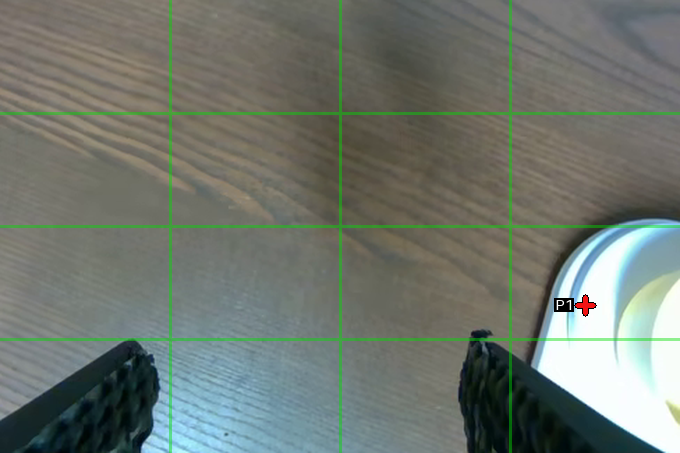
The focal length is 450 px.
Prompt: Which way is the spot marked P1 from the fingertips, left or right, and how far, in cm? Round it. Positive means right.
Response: 18

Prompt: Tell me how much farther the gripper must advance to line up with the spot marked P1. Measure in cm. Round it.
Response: 16

